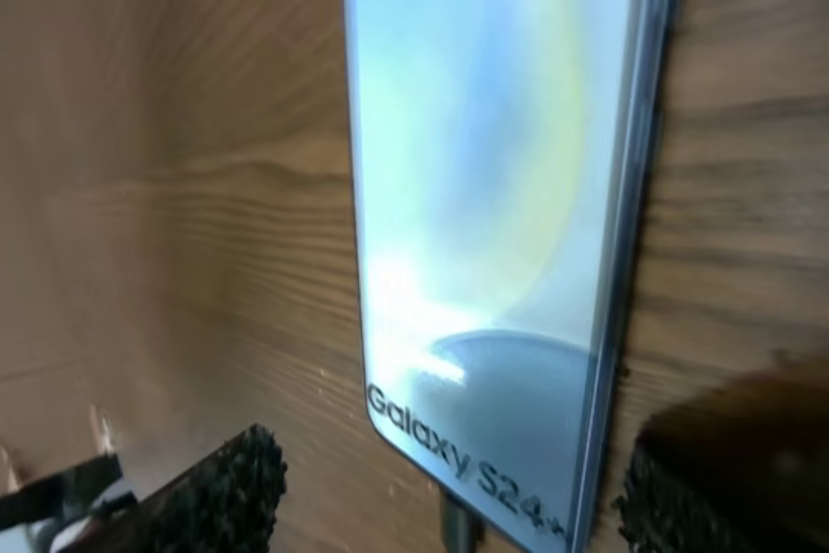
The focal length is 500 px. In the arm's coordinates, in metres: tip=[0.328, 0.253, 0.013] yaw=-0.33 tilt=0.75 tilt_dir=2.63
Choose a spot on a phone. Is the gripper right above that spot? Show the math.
Phone: pixel (505, 117)
Where the gripper would land: (514, 420)
Offset right in the picture ~ -0.004 m
Offset up in the picture ~ 0.061 m
Picture right, in the arm's axes = (cos(yaw), sin(yaw)) = (cos(-0.33), sin(-0.33)) = (0.946, -0.324)
Picture up, in the arm's axes = (-sin(yaw), cos(yaw)) = (0.324, 0.946)
Move = offset right * picture right + offset up * picture up = -0.004 * (0.946, -0.324) + 0.061 * (0.324, 0.946) = (0.016, 0.059) m
Target = tip + move = (0.328, 0.253) + (0.016, 0.059) = (0.344, 0.312) m
Length of the move = sqrt(0.016**2 + 0.059**2) = 0.061 m
Lined up (within 0.02 m)? 0.061 >= 0.02, so no
